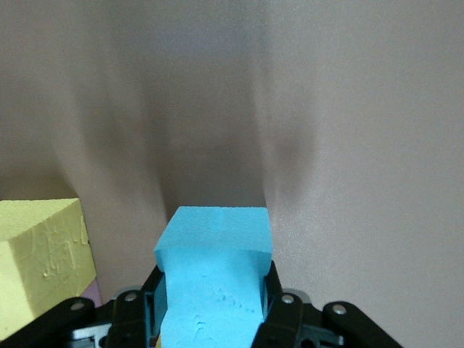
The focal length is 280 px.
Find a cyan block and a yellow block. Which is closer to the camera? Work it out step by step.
Cyan block: at (213, 250), depth ≈ 13.1 cm
Yellow block: at (47, 268), depth ≈ 16.2 cm
Comparison: 13.1 < 16.2
Closer to the camera: cyan block
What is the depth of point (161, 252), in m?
0.132
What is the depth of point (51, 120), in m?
0.179
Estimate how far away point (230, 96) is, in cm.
16.7
